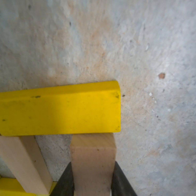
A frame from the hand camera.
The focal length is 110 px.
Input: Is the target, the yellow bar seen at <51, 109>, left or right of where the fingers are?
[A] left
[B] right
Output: A
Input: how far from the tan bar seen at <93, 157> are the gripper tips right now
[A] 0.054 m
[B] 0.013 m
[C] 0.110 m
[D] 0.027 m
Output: D
